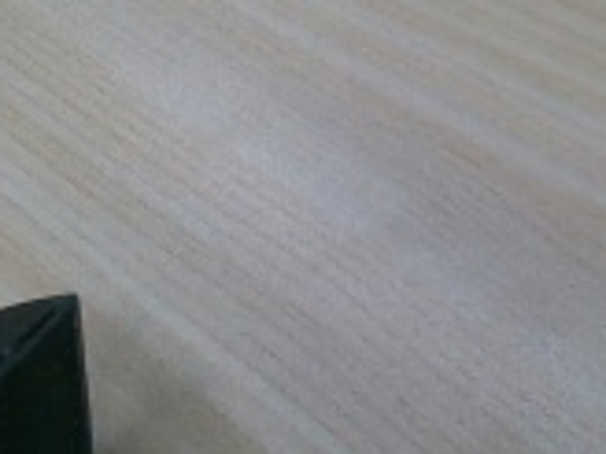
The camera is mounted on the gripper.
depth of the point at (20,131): 128 millimetres
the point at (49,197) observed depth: 121 millimetres
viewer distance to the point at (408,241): 113 millimetres
